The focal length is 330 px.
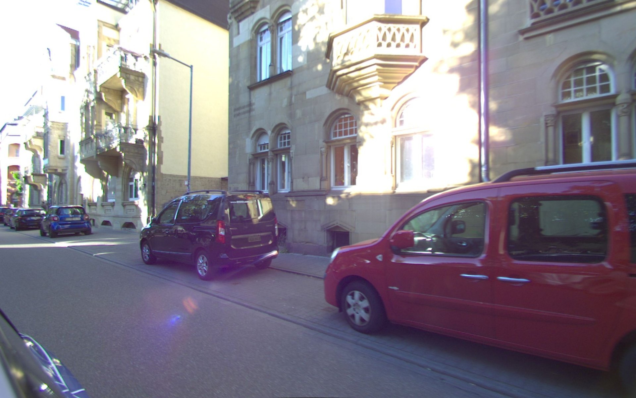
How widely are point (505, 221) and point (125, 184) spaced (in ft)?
66.0

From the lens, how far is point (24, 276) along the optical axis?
714cm

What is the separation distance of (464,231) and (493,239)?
10.6 inches

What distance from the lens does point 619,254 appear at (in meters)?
2.95

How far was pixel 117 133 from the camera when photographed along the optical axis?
19.3m

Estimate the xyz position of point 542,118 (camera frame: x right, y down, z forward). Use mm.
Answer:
(4123, -1383, 5949)

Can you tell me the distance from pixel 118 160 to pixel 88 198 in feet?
23.8

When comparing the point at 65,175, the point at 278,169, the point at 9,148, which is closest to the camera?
the point at 278,169

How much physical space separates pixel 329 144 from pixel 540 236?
667 cm

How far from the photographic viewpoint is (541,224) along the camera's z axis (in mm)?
2833

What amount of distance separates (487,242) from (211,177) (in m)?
17.4

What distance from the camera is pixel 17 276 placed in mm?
7056

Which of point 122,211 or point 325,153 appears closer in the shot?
point 325,153

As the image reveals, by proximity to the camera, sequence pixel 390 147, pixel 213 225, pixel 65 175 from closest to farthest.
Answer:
pixel 213 225
pixel 390 147
pixel 65 175

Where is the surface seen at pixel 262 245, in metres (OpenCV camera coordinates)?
(-1.06, 0.99, 6.96)

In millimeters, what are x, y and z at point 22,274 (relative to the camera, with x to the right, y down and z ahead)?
(-6428, 1645, 7317)

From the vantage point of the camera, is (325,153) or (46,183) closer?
(325,153)

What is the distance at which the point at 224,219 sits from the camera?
21.4 feet

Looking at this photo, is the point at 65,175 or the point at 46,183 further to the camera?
the point at 46,183

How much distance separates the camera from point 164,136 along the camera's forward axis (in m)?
16.9

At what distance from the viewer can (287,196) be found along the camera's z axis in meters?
9.81

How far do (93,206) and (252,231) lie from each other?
2129 centimetres

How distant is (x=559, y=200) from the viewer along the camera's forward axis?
2765 mm
